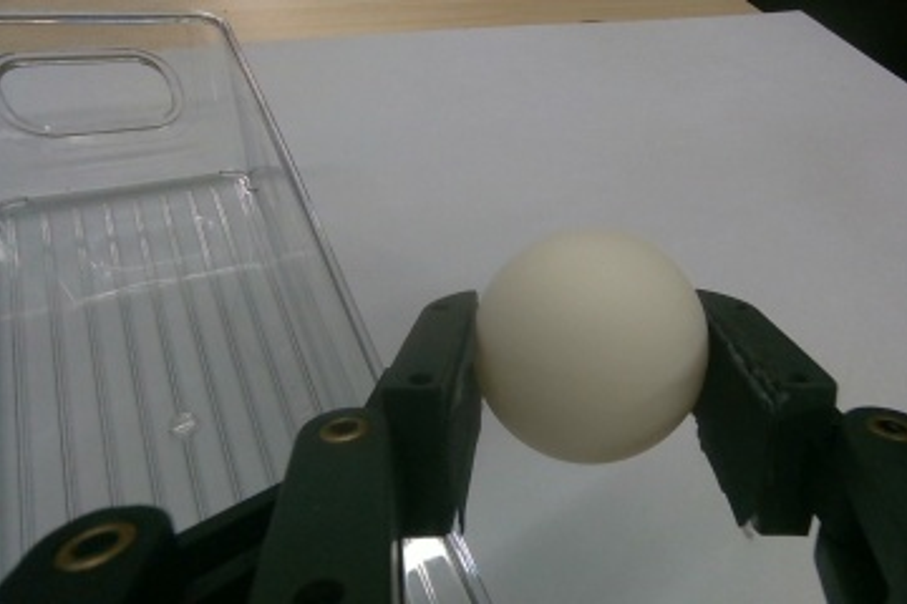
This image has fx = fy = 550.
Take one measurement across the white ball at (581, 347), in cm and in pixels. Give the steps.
True size ≈ 3.5 cm
Opposite edges: (477, 347), (706, 347)
Apparent size = 706 - 477 = 229 px
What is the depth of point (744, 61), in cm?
46.4
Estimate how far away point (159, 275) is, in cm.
21.2
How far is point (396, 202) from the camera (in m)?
0.267
